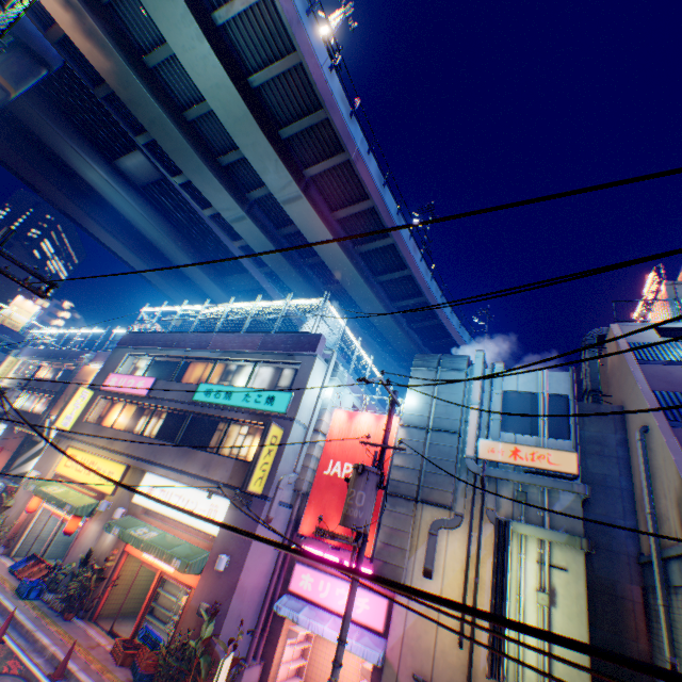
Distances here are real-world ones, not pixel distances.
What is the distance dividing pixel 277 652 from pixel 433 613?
5.91 meters

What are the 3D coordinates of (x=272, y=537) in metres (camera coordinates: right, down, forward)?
(-2.54, 7.26, 12.59)

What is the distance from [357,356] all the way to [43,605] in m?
34.7

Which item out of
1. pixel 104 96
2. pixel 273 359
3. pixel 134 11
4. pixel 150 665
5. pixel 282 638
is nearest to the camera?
pixel 150 665

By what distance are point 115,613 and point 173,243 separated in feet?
94.5

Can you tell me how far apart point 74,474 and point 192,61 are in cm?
2180

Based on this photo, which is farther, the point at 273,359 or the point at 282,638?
the point at 273,359

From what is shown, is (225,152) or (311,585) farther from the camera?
(225,152)

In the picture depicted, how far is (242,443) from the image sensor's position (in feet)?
49.0

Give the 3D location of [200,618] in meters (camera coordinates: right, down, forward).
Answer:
(-4.52, 8.95, 11.00)

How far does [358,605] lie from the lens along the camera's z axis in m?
11.3

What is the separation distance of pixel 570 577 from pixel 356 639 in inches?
258

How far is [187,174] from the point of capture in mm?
23234

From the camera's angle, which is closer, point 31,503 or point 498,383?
point 498,383

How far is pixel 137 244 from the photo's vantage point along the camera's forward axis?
36.6 metres

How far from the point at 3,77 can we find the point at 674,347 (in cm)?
3586

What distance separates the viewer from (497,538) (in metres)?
9.16

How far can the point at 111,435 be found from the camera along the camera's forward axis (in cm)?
1802

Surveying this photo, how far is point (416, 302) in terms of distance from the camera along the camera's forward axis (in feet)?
100

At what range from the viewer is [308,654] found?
42.4 ft

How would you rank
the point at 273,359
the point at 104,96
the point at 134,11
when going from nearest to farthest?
the point at 273,359 → the point at 134,11 → the point at 104,96

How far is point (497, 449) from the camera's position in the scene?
37.8ft

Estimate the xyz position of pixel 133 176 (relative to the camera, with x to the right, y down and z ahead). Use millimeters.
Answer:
(-17237, -13692, 28359)
